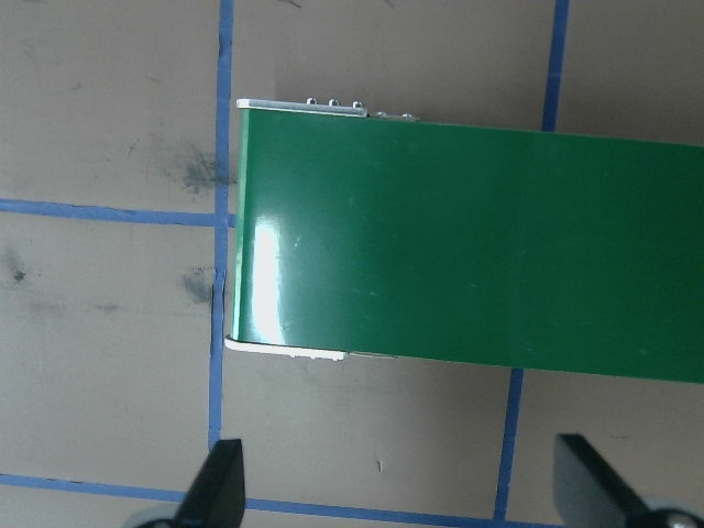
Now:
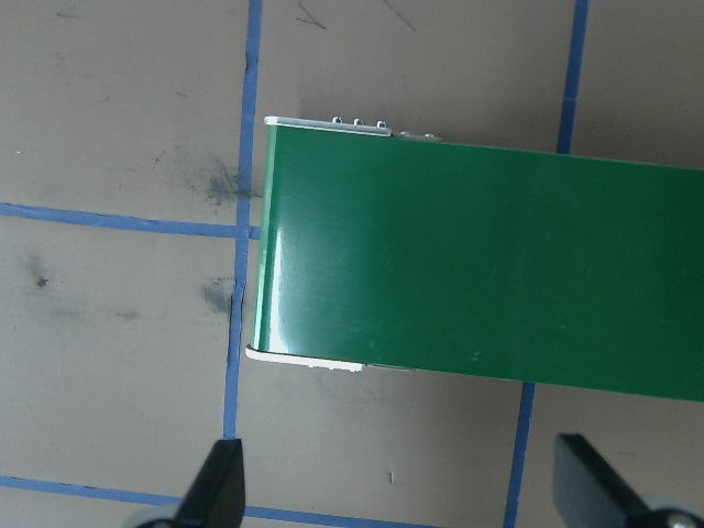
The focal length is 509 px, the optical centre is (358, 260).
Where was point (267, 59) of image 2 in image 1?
[241, 41]
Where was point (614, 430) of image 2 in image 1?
[605, 413]
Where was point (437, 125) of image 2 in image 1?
[418, 105]
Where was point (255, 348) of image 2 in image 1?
[235, 338]
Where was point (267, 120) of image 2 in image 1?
[239, 103]
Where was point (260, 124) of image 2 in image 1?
[234, 108]
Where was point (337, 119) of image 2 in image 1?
[311, 100]
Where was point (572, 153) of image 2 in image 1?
[561, 131]
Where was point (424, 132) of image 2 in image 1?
[401, 112]
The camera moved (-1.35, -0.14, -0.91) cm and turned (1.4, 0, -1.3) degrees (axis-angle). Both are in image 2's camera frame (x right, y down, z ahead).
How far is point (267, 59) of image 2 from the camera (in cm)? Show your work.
Same point in image 1: (241, 41)
Lens distortion: small
Without the rotation = (241, 41) rotated by (-1.4, 0, 1.3) degrees = (247, 53)
Disparity in x = 247 − 267 = -20 px
Pixels from centre = 247 − 358 = -111 px
Depth = (focal length × move right − pixels from centre × move ahead) ÷ disparity = (509 × (-1.35) − (-111) × (-0.91)) ÷ (-20) = (-687.15 − 101.01) ÷ (-20) = -788.16 ÷ (-20) = 39.4 cm
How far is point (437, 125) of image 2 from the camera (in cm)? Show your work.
Same point in image 1: (418, 105)
Lens distortion: small
Without the rotation = (418, 105) rotated by (-1.4, 0, 1.3) degrees = (421, 120)
Disparity in x = 421 − 437 = -16 px
Pixels from centre = 421 − 358 = 63 px
Depth = (focal length × move right − pixels from centre × move ahead) ÷ disparity = (509 × (-1.35) − 63 × (-0.91)) ÷ (-16) = (-687.15 − (-57.33)) ÷ (-16) = -629.82 ÷ (-16) = 39.4 cm
